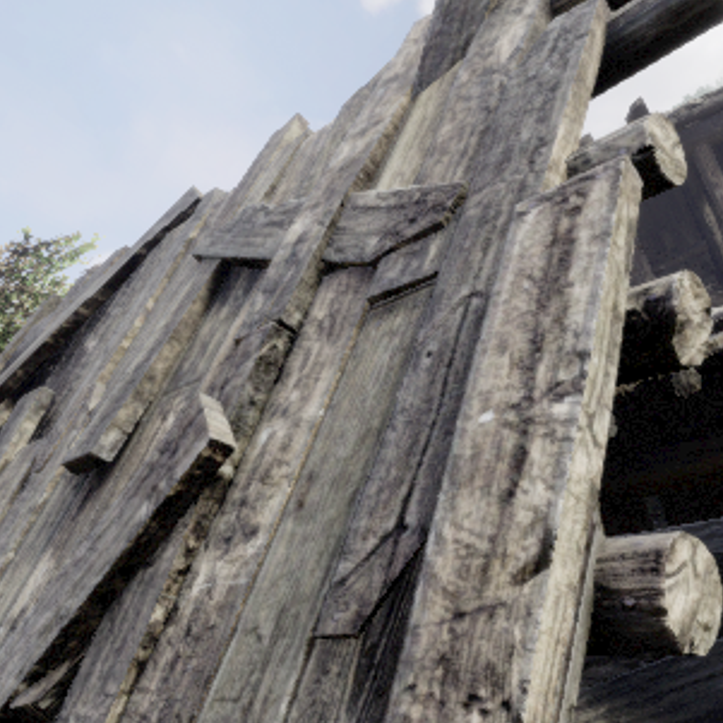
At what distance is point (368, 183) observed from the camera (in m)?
3.70

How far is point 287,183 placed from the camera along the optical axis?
15.7 ft

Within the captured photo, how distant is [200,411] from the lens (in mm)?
2911

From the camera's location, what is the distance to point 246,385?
299cm

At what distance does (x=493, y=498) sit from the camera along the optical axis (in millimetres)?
1636

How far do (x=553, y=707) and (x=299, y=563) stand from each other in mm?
1046

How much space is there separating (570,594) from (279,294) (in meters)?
2.18

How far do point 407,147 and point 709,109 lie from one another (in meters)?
14.8

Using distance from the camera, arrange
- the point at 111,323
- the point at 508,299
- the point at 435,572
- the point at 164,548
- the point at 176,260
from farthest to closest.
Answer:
1. the point at 111,323
2. the point at 176,260
3. the point at 164,548
4. the point at 508,299
5. the point at 435,572

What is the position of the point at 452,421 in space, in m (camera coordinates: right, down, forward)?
(0.25, 0.16, 2.03)

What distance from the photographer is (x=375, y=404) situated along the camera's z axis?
2.43 metres

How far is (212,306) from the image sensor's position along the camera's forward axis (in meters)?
4.37

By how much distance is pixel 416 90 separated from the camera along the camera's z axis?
4028 mm

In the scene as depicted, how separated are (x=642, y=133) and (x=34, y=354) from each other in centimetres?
542

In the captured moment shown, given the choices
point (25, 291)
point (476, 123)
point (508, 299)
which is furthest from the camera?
point (25, 291)

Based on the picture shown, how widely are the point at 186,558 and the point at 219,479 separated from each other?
0.99 feet

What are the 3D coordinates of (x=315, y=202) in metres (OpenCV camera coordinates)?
(-0.18, -0.73, 3.77)

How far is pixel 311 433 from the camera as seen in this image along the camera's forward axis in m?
2.60

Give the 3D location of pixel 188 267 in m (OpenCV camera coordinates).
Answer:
(-1.04, -0.57, 5.19)

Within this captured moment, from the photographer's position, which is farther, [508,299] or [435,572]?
[508,299]

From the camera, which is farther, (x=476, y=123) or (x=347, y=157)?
(x=347, y=157)

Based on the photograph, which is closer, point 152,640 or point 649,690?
point 649,690

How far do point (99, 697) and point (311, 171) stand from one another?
294cm
